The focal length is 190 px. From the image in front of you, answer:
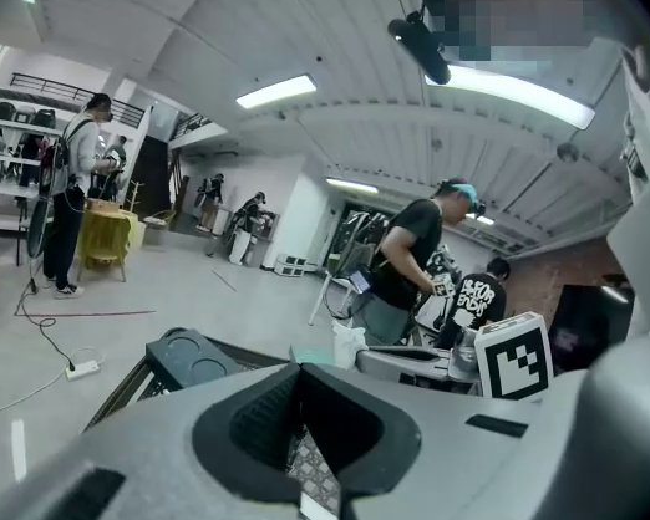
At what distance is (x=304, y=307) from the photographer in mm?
2994

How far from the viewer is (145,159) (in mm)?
4531

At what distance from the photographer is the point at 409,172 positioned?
3.388 meters

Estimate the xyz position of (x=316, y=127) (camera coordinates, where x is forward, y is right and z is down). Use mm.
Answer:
(2936, -83, -2301)

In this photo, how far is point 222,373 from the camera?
1.128 feet

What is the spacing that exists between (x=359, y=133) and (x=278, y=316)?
3045mm

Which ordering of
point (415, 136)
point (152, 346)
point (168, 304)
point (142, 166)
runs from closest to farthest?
point (152, 346)
point (168, 304)
point (415, 136)
point (142, 166)

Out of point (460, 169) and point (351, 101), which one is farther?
point (460, 169)

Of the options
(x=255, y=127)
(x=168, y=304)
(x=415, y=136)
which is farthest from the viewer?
(x=255, y=127)

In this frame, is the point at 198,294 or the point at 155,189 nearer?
the point at 198,294

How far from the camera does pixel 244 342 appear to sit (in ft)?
5.062

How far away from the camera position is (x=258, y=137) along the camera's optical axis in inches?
148.99

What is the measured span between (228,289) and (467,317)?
9.356 feet

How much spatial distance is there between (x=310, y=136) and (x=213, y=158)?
425.2cm

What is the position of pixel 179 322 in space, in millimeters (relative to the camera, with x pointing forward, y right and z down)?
(1336, -1292, 558)

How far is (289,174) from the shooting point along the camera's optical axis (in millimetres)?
4168

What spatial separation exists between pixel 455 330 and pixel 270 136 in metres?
4.571

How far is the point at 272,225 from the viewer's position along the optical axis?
163.68 inches

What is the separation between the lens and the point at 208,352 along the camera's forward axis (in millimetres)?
382

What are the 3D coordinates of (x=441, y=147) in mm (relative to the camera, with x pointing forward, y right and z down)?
(2296, 1656, -1578)

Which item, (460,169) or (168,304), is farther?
(460,169)

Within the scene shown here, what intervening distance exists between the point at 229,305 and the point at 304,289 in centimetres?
203.6

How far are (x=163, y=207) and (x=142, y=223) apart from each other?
4.151 m
